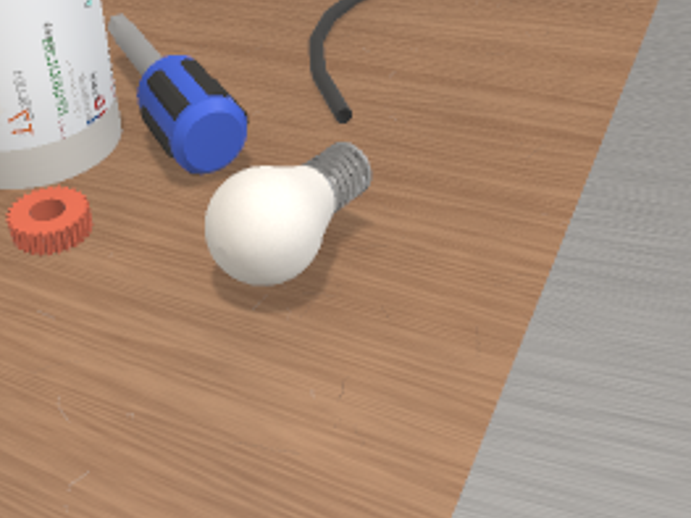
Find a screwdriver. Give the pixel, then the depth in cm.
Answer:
(182, 103), 24.9 cm

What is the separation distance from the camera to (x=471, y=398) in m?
0.195

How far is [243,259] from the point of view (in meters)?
0.205

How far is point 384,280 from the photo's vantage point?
0.746 feet

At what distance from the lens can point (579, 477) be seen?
0.588 ft

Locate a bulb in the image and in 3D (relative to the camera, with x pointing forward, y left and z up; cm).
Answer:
(282, 214), at (20.4, 1.7, 1.0)

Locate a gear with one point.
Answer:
(48, 232)

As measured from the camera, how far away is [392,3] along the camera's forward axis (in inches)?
14.63
